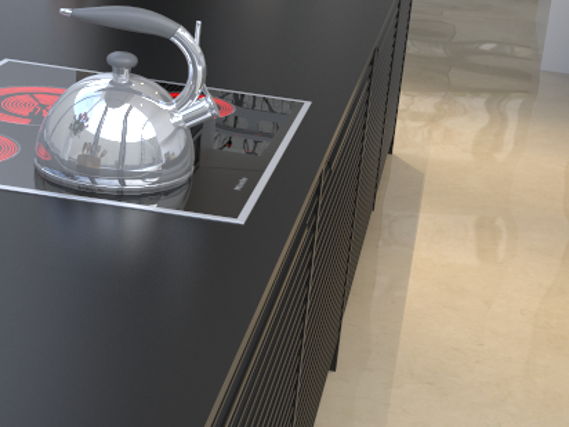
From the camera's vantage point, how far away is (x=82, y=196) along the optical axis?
164 cm

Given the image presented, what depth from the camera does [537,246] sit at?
13.3ft

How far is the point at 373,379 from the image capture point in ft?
10.1

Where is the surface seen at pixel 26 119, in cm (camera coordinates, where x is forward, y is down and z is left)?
(193, -15, 39)

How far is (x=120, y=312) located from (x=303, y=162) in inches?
23.8

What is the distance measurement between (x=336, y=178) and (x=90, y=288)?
0.97 metres

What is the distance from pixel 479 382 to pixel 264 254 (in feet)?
5.64

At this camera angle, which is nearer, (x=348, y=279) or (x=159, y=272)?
(x=159, y=272)

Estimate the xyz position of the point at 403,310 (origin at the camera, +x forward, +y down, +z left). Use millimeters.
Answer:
(3477, 273, -338)

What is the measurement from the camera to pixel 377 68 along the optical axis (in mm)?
3060

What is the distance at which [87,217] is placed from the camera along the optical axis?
62.1 inches

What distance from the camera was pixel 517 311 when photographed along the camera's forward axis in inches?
139

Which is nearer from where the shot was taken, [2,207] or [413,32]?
[2,207]

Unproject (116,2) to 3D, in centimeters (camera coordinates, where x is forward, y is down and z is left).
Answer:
(286, -49, 39)

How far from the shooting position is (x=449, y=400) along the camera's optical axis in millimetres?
3009

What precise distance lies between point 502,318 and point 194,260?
2146 millimetres

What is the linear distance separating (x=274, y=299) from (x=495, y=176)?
10.8 feet

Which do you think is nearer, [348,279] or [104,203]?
[104,203]

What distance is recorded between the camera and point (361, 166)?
2908 millimetres

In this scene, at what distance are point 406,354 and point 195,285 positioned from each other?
1876 millimetres

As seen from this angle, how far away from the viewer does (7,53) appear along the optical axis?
7.58ft

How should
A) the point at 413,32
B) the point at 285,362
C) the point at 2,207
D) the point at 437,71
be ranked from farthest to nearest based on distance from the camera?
1. the point at 413,32
2. the point at 437,71
3. the point at 285,362
4. the point at 2,207

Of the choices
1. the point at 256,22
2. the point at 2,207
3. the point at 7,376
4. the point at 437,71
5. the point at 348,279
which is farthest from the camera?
the point at 437,71
